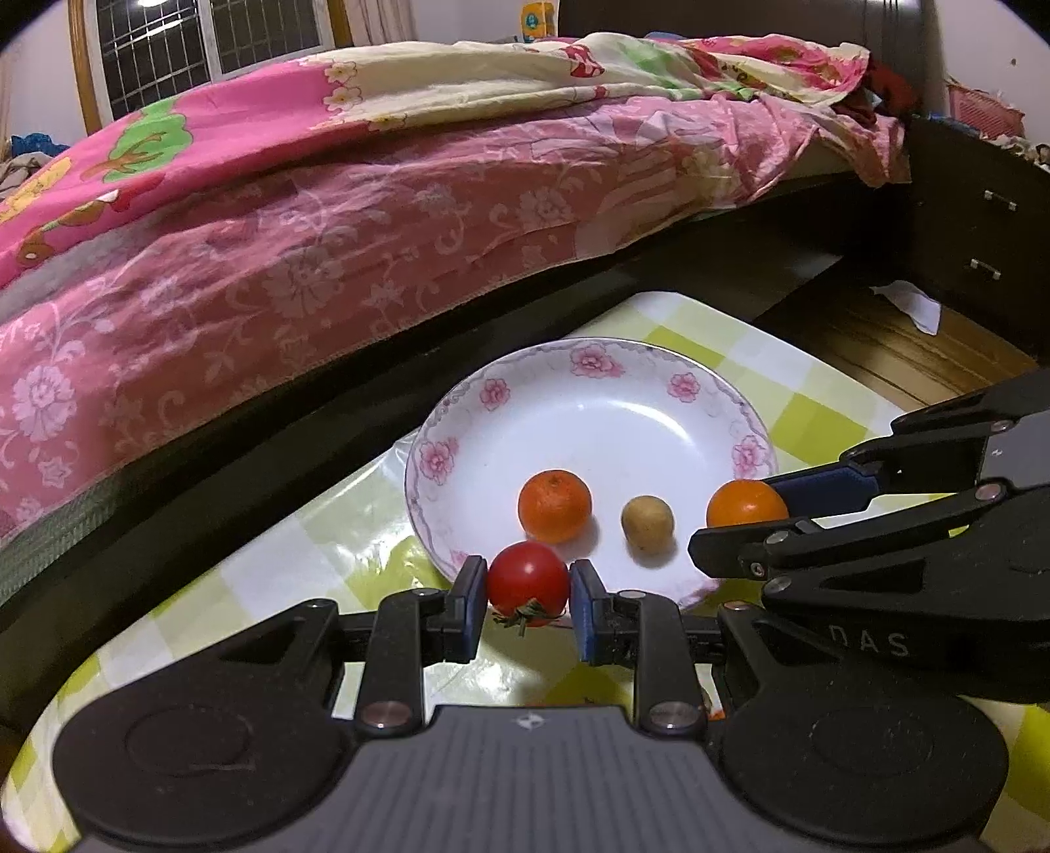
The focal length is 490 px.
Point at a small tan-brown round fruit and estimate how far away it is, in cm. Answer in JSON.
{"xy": [647, 520], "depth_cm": 21.4}
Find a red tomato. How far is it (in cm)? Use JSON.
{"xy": [526, 573], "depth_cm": 14.3}
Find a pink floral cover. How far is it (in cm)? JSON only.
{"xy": [176, 306], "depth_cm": 19.5}
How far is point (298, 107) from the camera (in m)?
0.25
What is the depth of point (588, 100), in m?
0.33
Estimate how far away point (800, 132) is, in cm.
41.2
